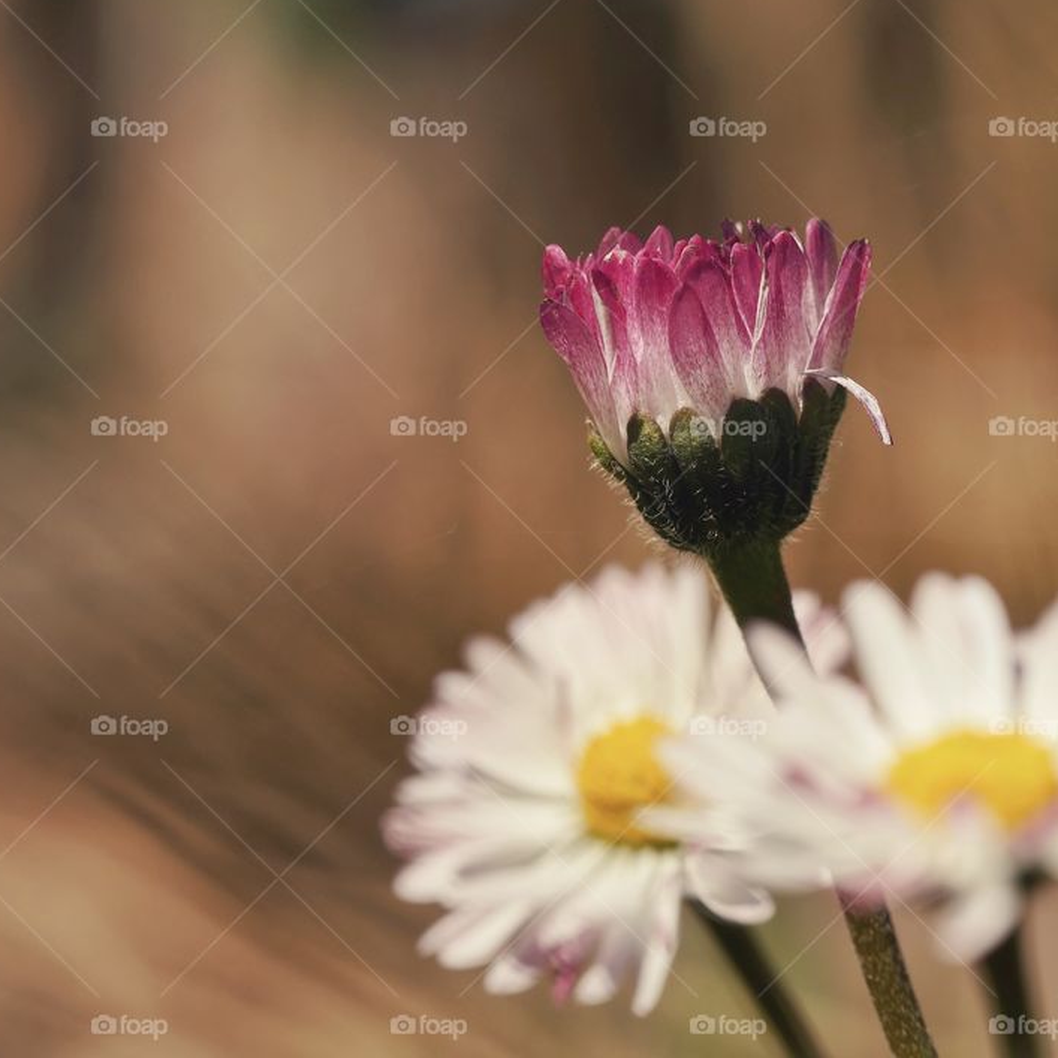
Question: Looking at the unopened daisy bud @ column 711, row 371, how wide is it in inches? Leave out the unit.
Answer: 0.5

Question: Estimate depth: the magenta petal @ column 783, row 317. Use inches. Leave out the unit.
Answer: 3.2

